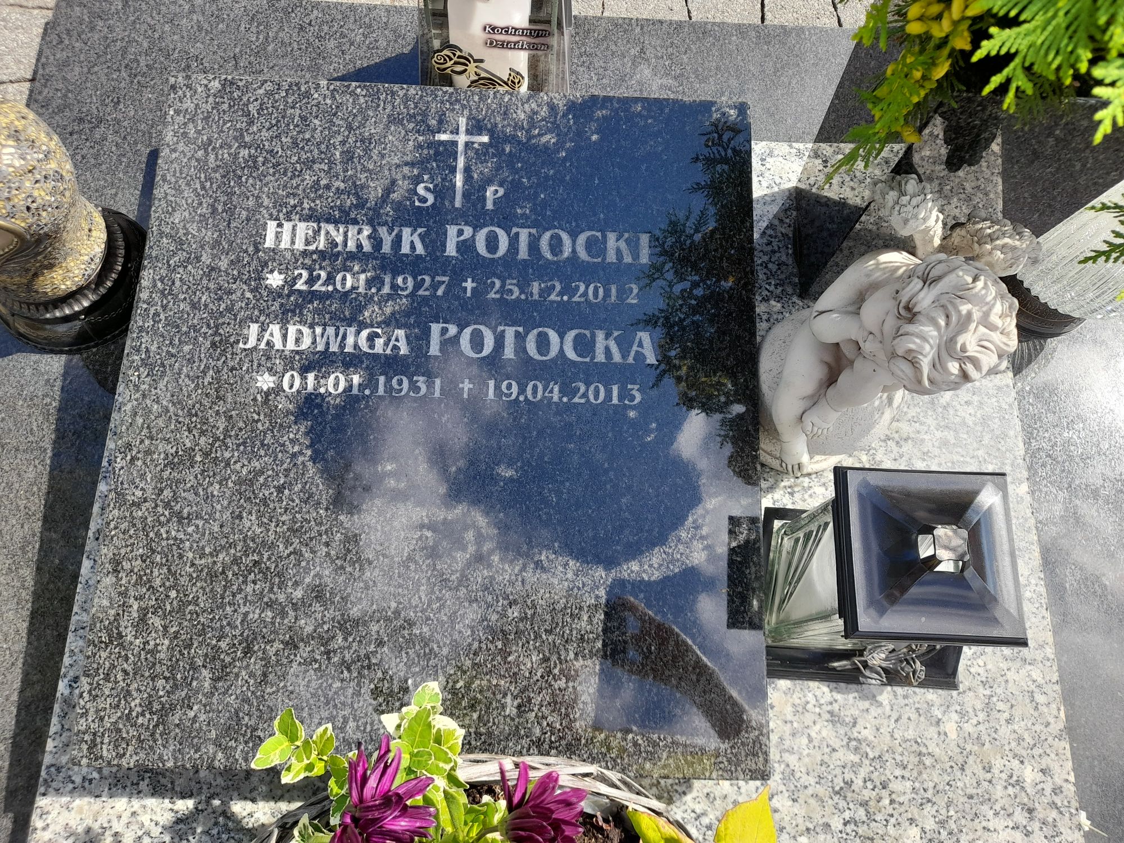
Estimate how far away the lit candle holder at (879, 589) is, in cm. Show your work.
Edge pixels: (765, 576), (1018, 576)
Physical size ≈ 16.3 cm
Size in pixels = 1018 − 765 = 253 px
Focal length ≈ 810 px
Distance = focal length × physical size ÷ size in pixels = 810 × 16.3 ÷ 253 = 52.2 cm
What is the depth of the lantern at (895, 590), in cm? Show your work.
Edge pixels: (766, 577), (1018, 577)
Physical size ≈ 16.3 cm
Size in pixels = 1018 − 766 = 252 px
Distance = focal length × physical size ÷ size in pixels = 810 × 16.3 ÷ 252 = 52.4 cm
